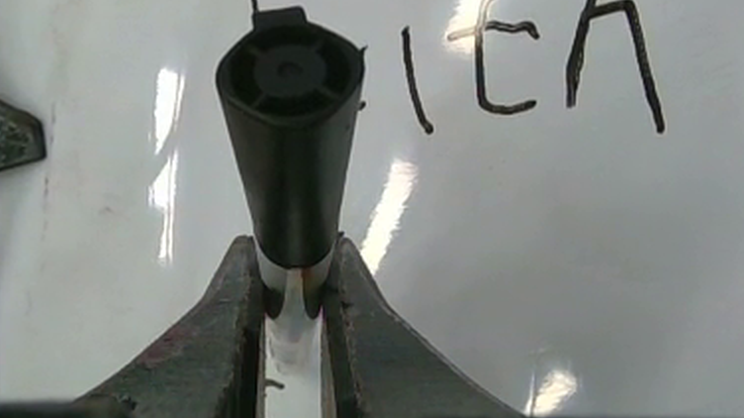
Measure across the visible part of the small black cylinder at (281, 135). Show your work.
Actual size ≈ 1.3 cm
Edge pixels: (228, 127), (351, 147)
Size in pixels = √((351 - 228)² + (147 - 127)²) = 125 px
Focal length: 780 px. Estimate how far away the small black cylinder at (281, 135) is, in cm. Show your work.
Depth = focal length × actual size / size in pixels = 780 × 1.3 / 125 = 8.1 cm
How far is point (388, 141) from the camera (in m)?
0.204
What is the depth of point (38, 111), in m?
0.254
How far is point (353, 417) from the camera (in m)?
0.073
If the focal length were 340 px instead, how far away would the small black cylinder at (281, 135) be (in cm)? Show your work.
Depth = focal length × actual size / size in pixels = 340 × 1.3 / 125 = 3.5 cm
